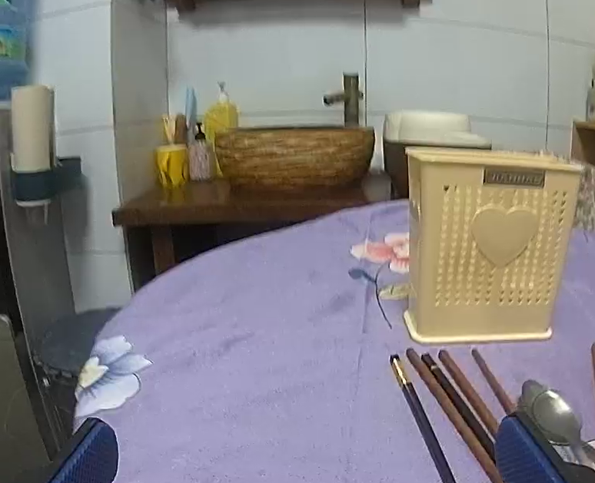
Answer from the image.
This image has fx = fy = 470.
- the spot at (222, 262) camera range (centimeters): 58.9
- the table at pixel (244, 382) observed depth (centimeters): 32.8
- depth reading for the spot at (233, 369) (centimeters): 34.6
- the spot at (590, 313) camera distance (centimeters): 41.6
- nearer of the spot at (473, 326) and the spot at (339, 157): spot at (473, 326)
- the spot at (196, 129) range from camera (centimeters): 131.8
- the spot at (4, 49) distance from viewpoint (centimeters): 79.5
- Euclidean the spot at (233, 369)–the table at pixel (244, 382) (centimeters): 2.1
